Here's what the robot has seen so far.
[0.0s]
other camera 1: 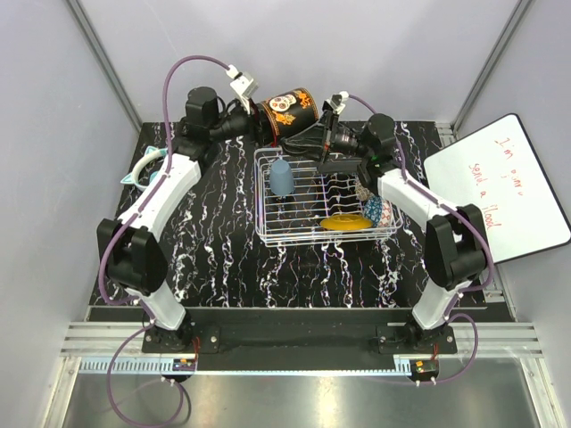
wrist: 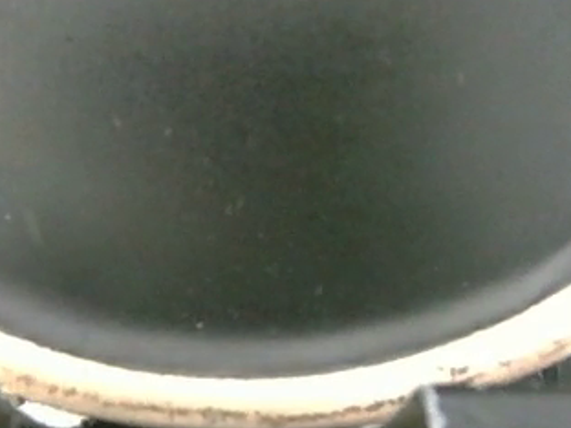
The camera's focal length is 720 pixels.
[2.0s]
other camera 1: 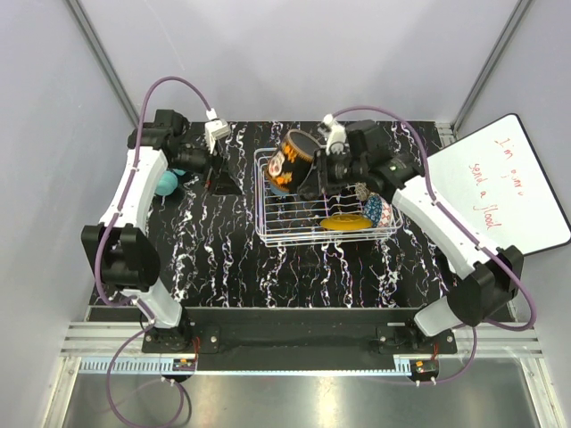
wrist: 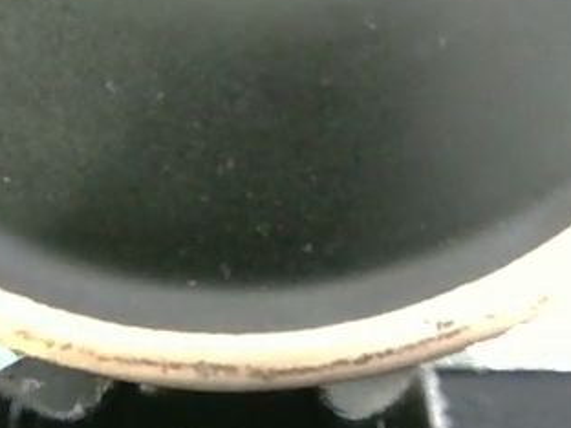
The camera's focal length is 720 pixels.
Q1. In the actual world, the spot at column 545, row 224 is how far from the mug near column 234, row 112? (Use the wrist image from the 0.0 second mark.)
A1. Approx. 2.7 cm.

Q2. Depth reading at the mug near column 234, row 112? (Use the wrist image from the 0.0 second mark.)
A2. Approx. 5.8 cm.

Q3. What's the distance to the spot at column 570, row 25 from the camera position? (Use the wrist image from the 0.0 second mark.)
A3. Approx. 6.1 cm.

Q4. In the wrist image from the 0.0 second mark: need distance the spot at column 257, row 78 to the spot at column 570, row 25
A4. Approx. 2.7 cm.

